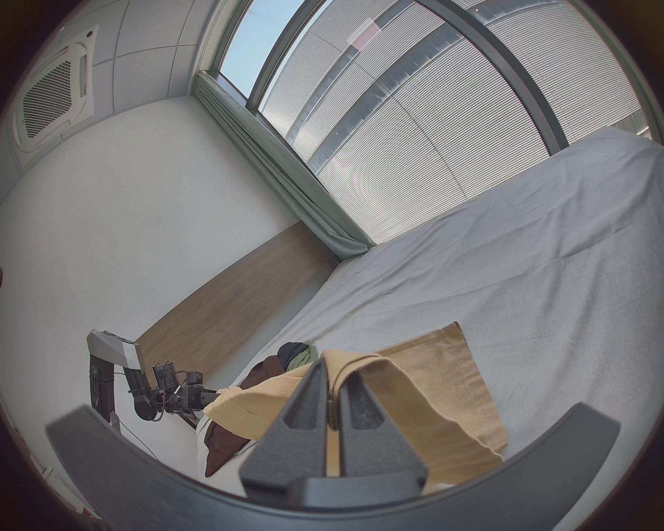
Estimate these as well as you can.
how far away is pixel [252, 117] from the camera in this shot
41.4 in
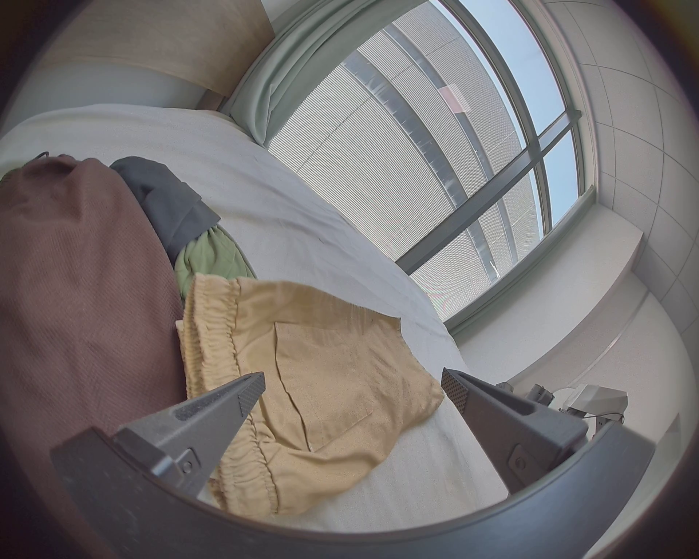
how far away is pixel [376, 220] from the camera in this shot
50.8 in
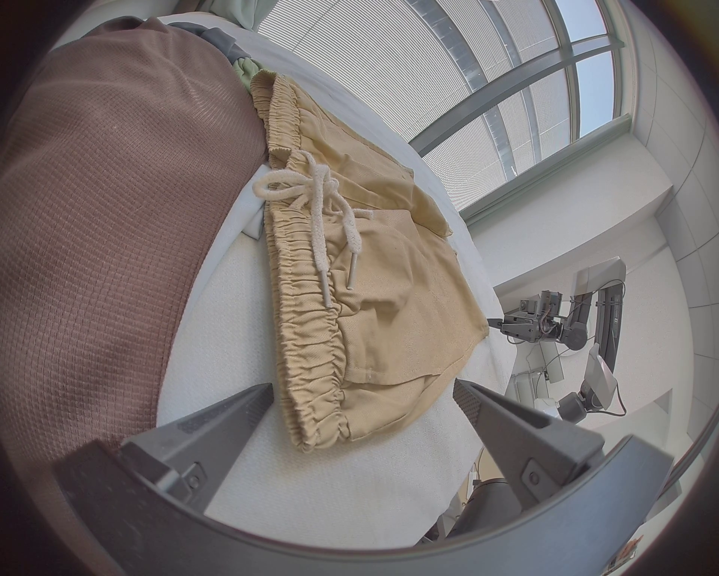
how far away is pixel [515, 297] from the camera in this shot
81.5 in
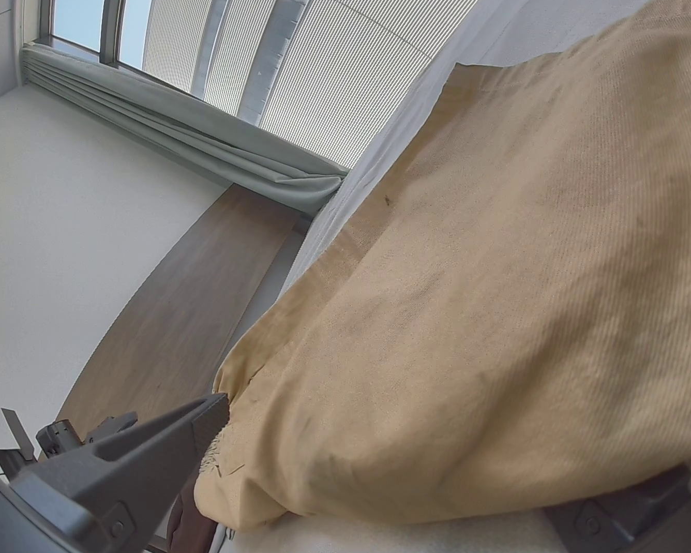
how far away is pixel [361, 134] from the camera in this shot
44.9 in
